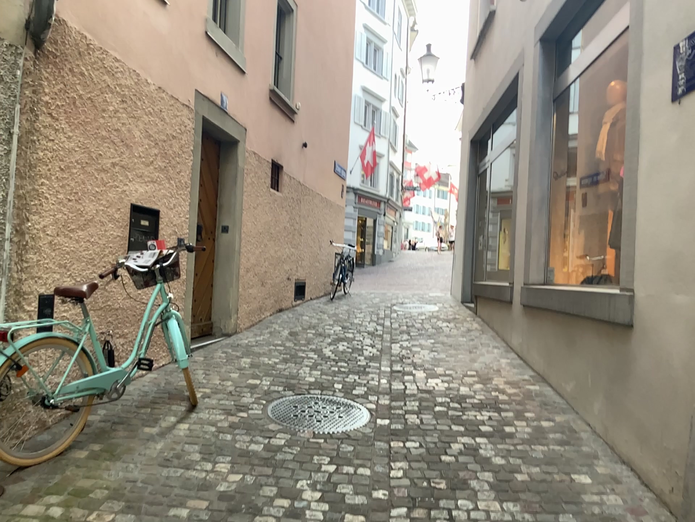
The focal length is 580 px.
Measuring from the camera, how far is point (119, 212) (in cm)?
399

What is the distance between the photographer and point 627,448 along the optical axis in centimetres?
315

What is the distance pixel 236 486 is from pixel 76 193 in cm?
200

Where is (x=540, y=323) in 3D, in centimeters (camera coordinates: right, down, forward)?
(170, 53, 495)

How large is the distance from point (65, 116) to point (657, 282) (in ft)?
11.0

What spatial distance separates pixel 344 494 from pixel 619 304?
1.89m

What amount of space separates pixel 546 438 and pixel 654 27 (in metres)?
2.39

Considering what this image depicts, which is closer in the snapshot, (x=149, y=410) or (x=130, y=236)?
(x=149, y=410)

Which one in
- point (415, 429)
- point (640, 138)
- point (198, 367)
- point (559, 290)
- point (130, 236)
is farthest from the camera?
point (198, 367)

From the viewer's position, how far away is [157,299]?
3.67 metres

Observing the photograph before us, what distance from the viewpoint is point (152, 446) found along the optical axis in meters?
3.14

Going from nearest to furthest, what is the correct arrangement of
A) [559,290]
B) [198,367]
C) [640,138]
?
[640,138], [559,290], [198,367]

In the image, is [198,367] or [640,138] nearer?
[640,138]

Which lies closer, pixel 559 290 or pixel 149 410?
pixel 149 410

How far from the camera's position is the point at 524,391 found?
4.42m

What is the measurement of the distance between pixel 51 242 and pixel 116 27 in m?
1.54

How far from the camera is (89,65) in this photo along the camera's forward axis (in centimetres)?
356

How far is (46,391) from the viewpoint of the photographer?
9.84 feet

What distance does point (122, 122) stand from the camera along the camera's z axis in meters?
3.95

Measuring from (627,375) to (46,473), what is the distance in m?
3.06

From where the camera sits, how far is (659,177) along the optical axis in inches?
116

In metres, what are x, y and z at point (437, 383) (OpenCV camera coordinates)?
(0.77, 0.98, 4.64)

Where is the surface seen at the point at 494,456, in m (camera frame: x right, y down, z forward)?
(0.85, 1.09, 3.22)
